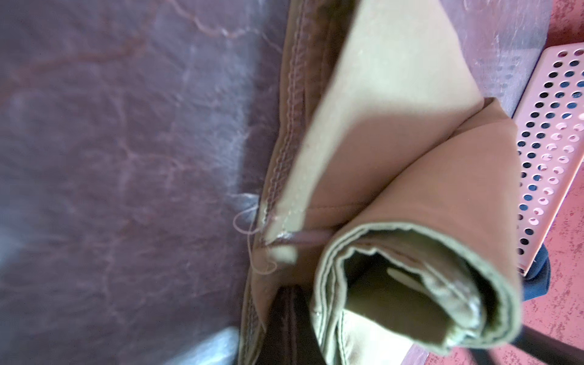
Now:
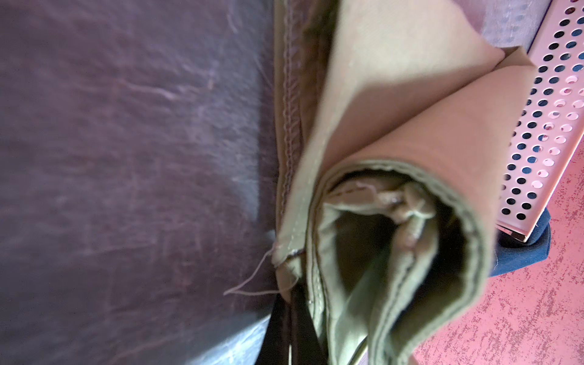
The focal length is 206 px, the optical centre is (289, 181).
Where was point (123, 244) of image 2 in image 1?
[211, 289]
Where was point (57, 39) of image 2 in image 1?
[204, 180]
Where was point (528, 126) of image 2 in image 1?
[523, 165]
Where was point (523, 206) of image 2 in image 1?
[521, 241]
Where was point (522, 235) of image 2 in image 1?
[522, 270]
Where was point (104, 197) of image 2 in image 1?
[208, 260]
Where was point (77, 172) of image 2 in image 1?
[199, 247]
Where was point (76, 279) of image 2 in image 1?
[185, 312]
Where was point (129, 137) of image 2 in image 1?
[226, 223]
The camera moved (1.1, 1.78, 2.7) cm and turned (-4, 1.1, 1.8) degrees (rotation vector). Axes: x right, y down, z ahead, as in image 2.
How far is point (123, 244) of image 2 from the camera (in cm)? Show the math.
In image 1: (211, 289)
Lens distortion: small, but non-square pixels can throw off triangulation
Depth: about 4.8 cm
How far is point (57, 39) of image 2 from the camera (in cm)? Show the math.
In image 1: (204, 180)
Lens distortion: small, but non-square pixels can throw off triangulation
Depth: about 3.3 cm
